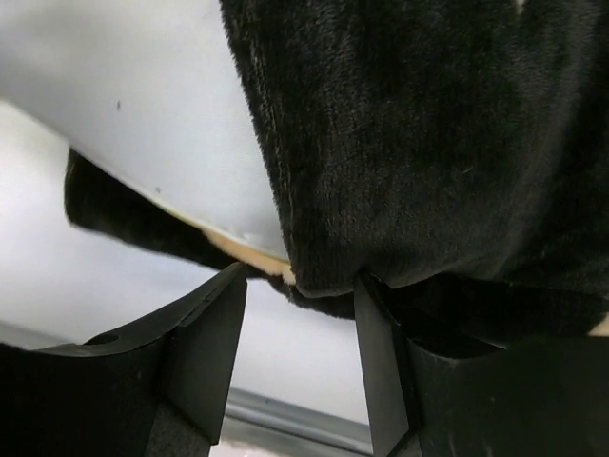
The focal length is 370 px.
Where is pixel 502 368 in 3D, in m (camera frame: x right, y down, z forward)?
(0.020, 0.015, 0.040)

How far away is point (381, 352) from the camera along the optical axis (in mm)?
91

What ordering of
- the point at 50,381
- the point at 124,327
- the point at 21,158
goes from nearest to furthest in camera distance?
1. the point at 50,381
2. the point at 124,327
3. the point at 21,158

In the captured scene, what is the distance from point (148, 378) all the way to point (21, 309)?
0.992ft

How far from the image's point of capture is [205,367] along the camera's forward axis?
0.10m

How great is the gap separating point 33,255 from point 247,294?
0.538ft

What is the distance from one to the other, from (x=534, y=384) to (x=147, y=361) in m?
0.06

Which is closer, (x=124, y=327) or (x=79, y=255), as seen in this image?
(x=124, y=327)

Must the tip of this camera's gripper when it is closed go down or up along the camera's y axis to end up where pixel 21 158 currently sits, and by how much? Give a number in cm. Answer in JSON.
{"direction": "up", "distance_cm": 6.6}

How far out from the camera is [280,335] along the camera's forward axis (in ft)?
0.88

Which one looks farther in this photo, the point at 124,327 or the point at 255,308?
the point at 255,308

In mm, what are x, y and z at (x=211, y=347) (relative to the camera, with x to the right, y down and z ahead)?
(-27, 33, 101)

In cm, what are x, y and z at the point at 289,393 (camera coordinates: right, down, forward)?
(-1.8, 12.7, 28.1)

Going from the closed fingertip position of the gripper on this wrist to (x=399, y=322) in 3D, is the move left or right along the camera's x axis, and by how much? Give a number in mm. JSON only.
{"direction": "right", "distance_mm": 26}

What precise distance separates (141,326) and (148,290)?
0.20 metres

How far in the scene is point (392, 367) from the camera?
78 millimetres

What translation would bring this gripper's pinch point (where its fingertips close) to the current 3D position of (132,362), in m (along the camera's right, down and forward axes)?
(-0.022, 0.002, -0.091)

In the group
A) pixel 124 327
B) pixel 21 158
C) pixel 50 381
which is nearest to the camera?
pixel 50 381

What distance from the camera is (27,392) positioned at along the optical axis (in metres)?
0.04

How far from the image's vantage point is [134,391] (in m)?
0.06

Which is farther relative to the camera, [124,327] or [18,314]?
[18,314]

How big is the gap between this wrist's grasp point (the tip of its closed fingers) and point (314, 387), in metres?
0.16

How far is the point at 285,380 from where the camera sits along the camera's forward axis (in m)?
0.28

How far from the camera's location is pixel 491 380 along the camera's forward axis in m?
0.04

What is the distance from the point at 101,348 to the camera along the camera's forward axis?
0.07 meters

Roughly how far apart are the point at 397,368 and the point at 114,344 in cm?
5.5

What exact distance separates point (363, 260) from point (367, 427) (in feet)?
0.68
